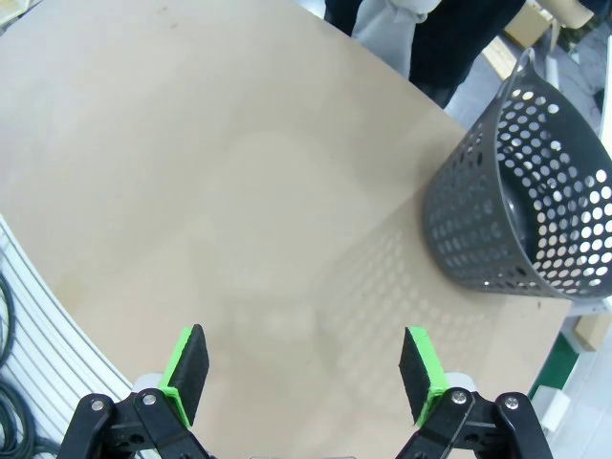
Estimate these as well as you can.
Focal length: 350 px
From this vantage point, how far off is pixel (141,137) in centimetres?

approx. 41.2 cm

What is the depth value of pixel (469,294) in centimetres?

approx. 43.6 cm

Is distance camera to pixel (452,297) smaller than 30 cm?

no

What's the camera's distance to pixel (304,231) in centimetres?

approx. 41.8 cm

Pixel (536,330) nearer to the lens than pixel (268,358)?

no

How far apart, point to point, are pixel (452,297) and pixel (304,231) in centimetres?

approx. 21.7 cm

